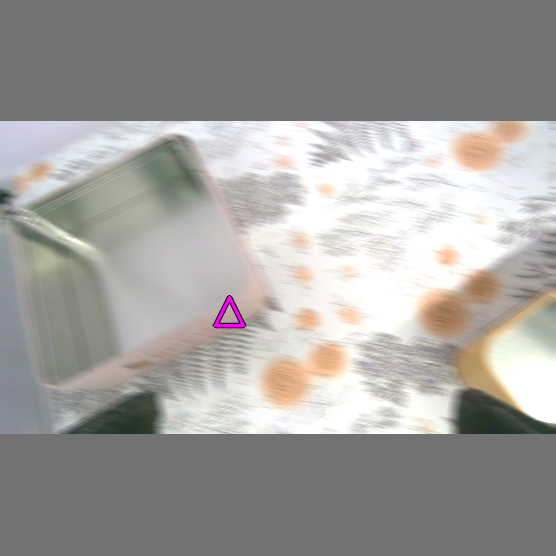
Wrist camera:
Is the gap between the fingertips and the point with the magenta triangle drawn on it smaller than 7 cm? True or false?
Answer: false
